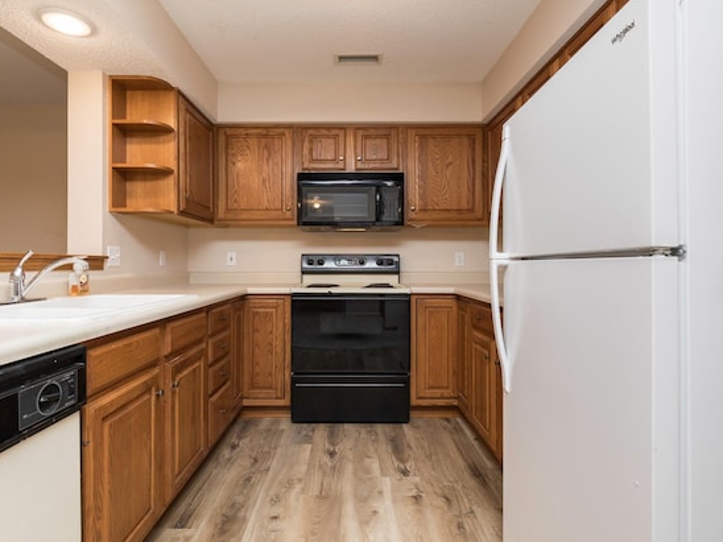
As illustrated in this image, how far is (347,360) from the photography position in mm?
2580

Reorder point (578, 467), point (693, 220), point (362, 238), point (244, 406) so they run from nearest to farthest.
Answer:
point (693, 220)
point (578, 467)
point (244, 406)
point (362, 238)

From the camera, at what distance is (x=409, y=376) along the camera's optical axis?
263cm

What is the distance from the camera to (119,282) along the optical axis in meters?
2.07

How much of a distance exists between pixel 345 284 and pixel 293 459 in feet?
4.49

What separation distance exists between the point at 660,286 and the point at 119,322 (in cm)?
128

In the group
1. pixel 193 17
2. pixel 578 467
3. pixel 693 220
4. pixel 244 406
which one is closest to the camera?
pixel 693 220

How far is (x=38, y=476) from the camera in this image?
32.6 inches

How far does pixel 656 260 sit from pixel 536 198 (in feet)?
1.38

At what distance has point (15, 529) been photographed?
2.49ft

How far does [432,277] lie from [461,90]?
1.40 metres

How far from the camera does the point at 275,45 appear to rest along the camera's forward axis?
2.29 metres

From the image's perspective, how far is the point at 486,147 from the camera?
289 cm

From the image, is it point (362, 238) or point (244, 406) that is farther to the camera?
point (362, 238)

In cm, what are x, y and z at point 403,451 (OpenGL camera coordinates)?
(23, -100, -219)

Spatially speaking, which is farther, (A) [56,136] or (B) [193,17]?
(A) [56,136]

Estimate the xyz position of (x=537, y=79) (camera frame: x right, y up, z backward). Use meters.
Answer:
(0.93, 1.02, -2.13)

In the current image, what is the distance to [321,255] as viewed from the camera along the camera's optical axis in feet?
10.2

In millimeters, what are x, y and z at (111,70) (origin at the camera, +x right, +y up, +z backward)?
(-1284, 1028, -1948)

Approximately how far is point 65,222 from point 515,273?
3.53 metres

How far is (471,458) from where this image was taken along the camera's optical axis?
2130mm

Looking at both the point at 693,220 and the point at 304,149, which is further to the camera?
the point at 304,149

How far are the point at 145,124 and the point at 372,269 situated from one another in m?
1.79
